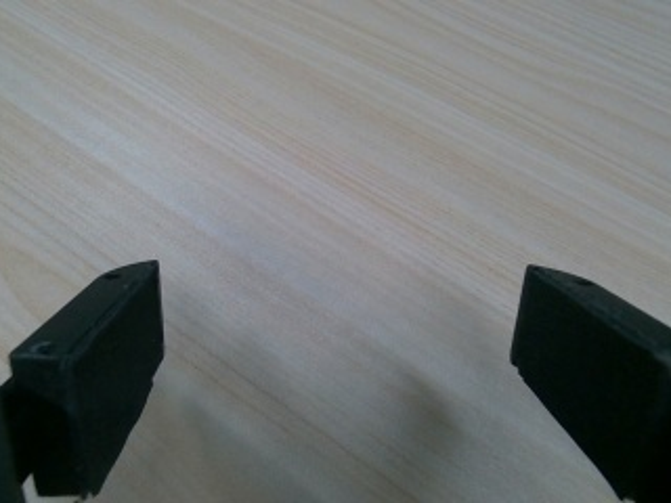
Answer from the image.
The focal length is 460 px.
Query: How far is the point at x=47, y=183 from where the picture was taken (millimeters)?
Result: 130 mm
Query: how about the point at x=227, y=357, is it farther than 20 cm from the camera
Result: no
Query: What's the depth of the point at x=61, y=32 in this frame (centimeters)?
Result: 16.2 cm
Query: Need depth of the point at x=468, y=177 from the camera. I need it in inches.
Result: 6.5 in
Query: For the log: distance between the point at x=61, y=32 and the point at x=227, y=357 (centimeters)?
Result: 14.2 cm
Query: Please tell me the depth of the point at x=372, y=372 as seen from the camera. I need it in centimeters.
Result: 12.2 cm
